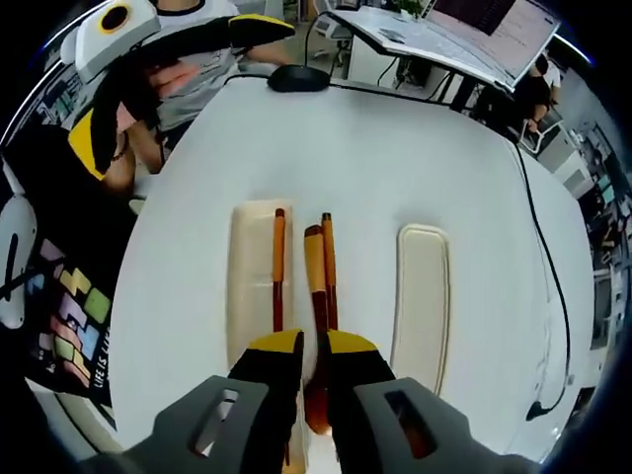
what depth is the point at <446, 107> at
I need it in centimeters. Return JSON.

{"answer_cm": 28.3}

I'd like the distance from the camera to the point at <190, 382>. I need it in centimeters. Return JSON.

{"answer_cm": 12.4}

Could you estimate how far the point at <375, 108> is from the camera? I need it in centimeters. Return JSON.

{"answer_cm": 25.6}

